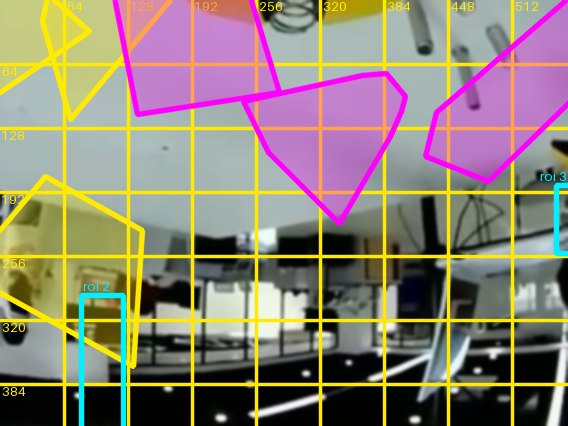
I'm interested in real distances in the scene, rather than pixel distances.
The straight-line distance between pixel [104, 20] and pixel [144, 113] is 16.6 cm.
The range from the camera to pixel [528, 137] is 41.2 cm.
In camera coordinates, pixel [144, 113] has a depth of 39.7 cm.
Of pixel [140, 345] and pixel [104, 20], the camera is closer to pixel [104, 20].
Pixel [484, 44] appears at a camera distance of 24.9 cm.
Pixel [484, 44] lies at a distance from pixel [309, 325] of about 532.1 cm.
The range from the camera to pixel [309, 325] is 523.1 cm.
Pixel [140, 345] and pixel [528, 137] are 617.6 cm apart.
